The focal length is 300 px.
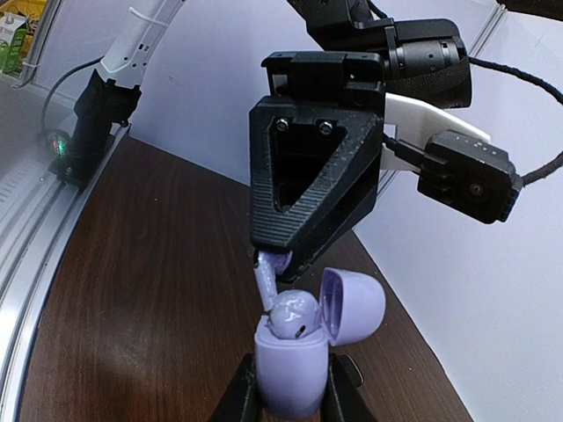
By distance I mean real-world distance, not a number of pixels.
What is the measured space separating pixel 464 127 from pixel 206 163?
66.6 centimetres

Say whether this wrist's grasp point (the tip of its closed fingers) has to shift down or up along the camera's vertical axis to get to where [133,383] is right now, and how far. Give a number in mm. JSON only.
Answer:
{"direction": "down", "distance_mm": 103}

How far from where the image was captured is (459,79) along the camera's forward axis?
16.9 centimetres

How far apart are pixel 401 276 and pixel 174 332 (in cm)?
62.9

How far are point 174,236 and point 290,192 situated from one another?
1.020 ft

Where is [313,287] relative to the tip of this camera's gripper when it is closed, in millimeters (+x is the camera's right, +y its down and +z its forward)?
(49, 87, 435)

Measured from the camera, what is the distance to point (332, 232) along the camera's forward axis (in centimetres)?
13.3

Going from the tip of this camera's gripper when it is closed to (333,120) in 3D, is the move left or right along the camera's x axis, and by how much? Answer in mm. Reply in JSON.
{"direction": "right", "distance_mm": 20}

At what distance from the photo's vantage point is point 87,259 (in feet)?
0.942

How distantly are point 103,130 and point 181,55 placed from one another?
0.905 feet

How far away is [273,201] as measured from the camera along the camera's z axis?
0.117 m

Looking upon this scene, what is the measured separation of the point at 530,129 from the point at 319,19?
678mm

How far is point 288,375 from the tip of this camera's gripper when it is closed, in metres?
0.027

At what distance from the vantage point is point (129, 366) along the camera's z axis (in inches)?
8.85

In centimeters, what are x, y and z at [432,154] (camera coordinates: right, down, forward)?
(7.3, -2.7, 13.5)

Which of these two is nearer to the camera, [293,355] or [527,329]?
[293,355]

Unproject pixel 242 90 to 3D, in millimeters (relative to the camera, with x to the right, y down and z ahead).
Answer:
(-101, -274, 652)

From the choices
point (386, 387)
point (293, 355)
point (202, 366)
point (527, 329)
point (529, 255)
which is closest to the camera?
point (293, 355)

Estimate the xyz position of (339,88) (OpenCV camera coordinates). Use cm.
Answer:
(2.6, -5.9, 13.6)

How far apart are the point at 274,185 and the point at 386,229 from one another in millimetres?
789

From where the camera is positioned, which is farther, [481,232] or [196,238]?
[481,232]

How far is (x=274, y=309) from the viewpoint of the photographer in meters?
0.077

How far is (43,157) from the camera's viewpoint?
0.352m

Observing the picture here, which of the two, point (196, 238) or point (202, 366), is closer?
point (202, 366)

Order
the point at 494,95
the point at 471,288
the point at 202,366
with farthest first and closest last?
the point at 494,95
the point at 471,288
the point at 202,366

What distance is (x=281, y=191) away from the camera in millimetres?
163

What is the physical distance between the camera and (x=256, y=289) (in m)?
0.431
